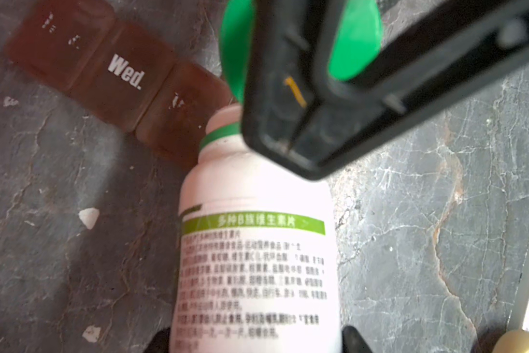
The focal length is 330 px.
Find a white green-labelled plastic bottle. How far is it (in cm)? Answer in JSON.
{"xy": [254, 275], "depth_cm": 7.8}
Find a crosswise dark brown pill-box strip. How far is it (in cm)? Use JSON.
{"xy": [116, 74], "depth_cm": 13.5}
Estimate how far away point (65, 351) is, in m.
0.144
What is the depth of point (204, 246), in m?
0.084
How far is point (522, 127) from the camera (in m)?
0.202
